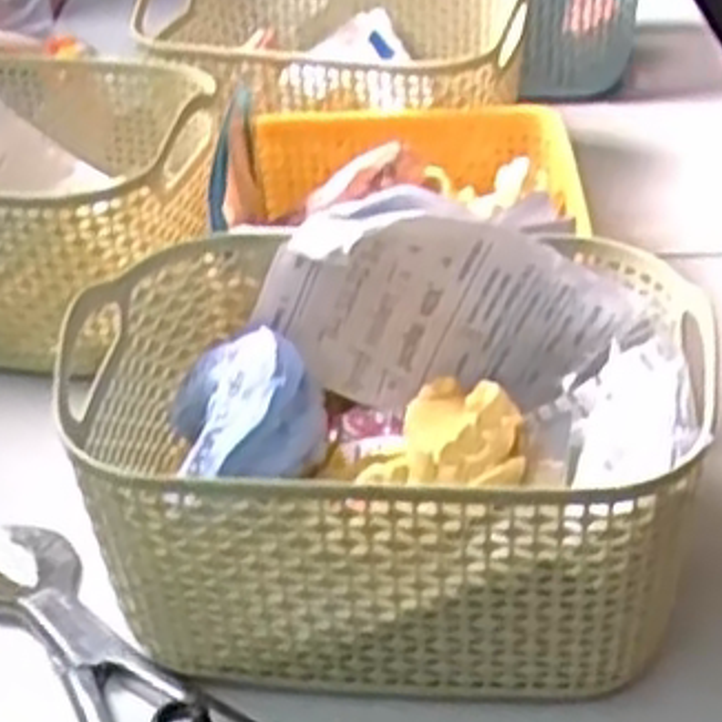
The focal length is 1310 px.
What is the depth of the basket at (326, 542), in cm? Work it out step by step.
Edges: (56, 421), (717, 421)
Physical size ≈ 18.9 cm
Apparent size = 717 - 56 = 661 px
Depth = focal length × physical size / apparent size = 1310 × 18.9 / 661 = 37.5 cm
